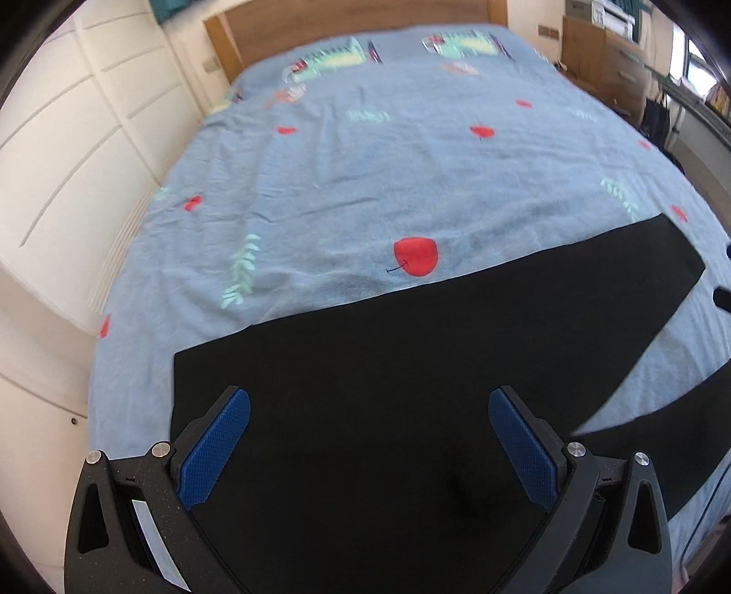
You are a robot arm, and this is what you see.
which farther the point at column 153, row 349 vs the point at column 139, row 248:
the point at column 139, row 248
which farther the point at column 367, row 159 vs the point at column 239, row 133:
the point at column 239, row 133
which farther the point at column 318, row 298 vs the point at column 337, row 182:
the point at column 337, row 182
camera range to the point at column 465, row 308:
25 cm
